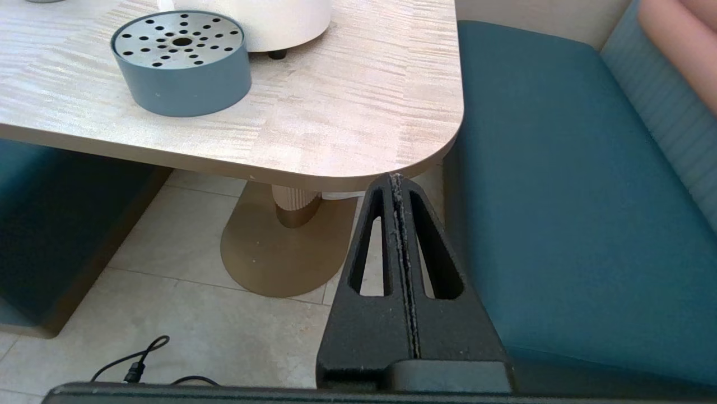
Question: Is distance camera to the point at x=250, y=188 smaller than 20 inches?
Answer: no

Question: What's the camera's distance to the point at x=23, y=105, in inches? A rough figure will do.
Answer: 13 inches

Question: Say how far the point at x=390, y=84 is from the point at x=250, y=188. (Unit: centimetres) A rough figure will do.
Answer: 87 centimetres

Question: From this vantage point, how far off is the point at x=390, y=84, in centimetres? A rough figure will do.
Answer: 42 centimetres

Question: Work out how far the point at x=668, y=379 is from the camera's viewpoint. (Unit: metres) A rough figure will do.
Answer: 0.56 metres

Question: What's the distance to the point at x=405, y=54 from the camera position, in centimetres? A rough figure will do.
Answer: 48 centimetres

